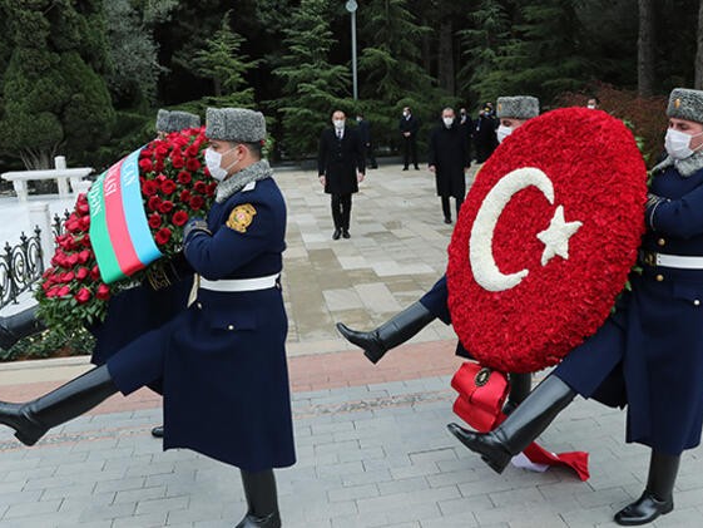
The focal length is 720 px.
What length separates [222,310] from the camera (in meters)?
3.32

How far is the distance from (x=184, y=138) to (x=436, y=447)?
230 cm

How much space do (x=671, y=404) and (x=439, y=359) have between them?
2688 mm

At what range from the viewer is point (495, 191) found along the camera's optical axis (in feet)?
12.3

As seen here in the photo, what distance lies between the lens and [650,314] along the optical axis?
10.5ft

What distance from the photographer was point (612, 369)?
10.6 feet

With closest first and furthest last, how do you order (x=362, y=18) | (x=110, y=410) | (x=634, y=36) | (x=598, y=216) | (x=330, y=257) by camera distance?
(x=598, y=216) < (x=110, y=410) < (x=330, y=257) < (x=634, y=36) < (x=362, y=18)

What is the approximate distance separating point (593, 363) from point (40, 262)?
289 inches

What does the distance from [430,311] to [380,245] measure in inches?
259

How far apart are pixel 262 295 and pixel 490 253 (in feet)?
3.90

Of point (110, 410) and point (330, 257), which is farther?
point (330, 257)

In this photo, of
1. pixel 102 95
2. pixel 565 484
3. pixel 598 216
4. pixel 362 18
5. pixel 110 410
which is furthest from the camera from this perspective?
pixel 362 18

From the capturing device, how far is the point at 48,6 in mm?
17329

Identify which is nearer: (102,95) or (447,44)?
(102,95)

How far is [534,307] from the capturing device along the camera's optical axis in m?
3.31

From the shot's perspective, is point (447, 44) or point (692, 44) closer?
point (692, 44)

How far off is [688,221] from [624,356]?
2.24 ft

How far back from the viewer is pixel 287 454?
3.40 m

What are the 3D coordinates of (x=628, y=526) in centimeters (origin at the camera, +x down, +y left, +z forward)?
(125, -132, 336)

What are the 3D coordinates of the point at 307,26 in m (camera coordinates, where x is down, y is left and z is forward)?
(-8.22, 1.51, 24.99)

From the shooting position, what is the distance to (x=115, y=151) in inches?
891

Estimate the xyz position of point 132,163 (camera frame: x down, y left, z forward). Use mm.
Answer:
(-487, 1062, 3540)

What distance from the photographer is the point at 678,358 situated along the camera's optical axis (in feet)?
10.5
